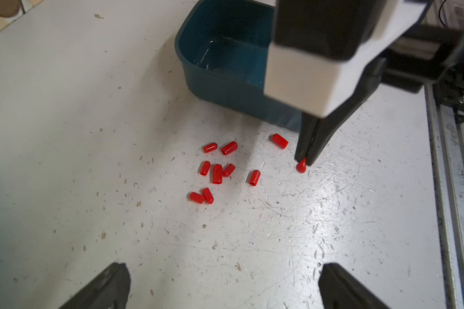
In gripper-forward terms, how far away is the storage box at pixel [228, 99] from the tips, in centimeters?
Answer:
22 centimetres
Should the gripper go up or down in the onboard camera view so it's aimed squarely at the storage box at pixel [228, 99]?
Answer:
up
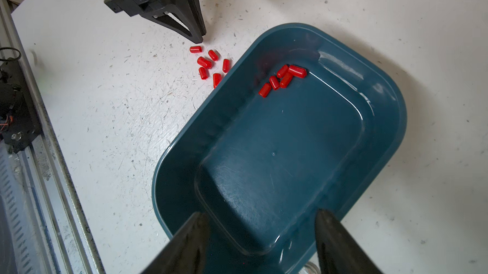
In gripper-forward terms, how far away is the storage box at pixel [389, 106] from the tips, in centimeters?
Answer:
10 centimetres
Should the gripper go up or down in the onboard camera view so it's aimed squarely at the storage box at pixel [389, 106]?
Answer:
up
